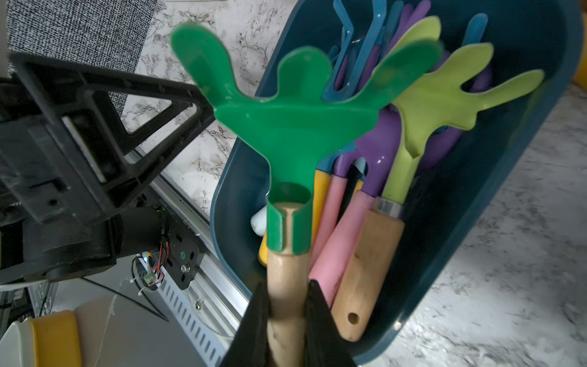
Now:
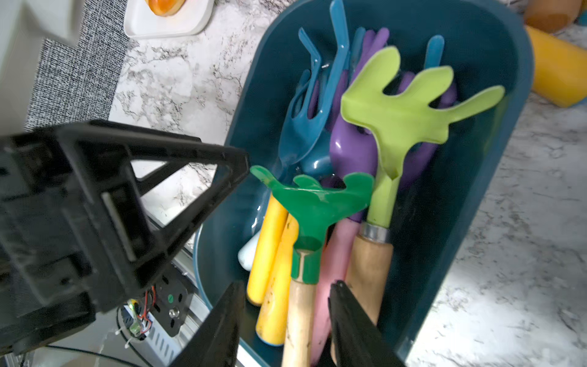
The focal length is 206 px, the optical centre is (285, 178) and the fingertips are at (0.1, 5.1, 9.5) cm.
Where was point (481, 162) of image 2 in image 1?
[504, 153]
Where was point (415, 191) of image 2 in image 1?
[433, 175]
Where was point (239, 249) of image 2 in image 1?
[252, 215]
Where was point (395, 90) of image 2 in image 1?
[429, 67]
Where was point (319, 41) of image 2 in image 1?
[352, 14]
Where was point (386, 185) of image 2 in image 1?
[406, 162]
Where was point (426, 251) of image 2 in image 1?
[434, 235]
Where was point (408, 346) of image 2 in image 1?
[402, 322]
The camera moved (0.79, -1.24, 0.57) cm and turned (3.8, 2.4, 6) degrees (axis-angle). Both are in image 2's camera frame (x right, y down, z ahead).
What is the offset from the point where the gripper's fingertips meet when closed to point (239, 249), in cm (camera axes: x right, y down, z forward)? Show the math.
Same point in image 1: (252, 215)
Lens distortion: small, but non-square pixels can throw off triangulation
Estimated depth ≈ 21.0 cm
Right of the camera ≈ -4.7 cm
Down from the camera ≈ 6.8 cm
Offset = (right, down, depth) − fingertips = (-4.7, 6.8, 21.0) − (0.1, 5.1, 9.5) = (-4.8, 1.7, 11.5) cm
Would the fingertips close on that exact spot? no
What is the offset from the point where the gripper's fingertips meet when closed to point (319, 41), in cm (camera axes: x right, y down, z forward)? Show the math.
Same point in image 1: (352, 14)
Lens distortion: small
Corrected for the turn = (352, 14) rotated by (-3.8, -2.4, -6) degrees = (324, 32)
Parallax in y = 32 − 41 = -9 px, too small to triangulate
Estimated depth ≈ 16.3 cm
Right of the camera ≈ 2.7 cm
Down from the camera ≈ -10.1 cm
Offset = (right, down, depth) − fingertips = (2.7, -10.1, 16.3) − (0.1, 5.1, 9.5) = (2.6, -15.2, 6.8) cm
Would the fingertips close on that exact spot? no
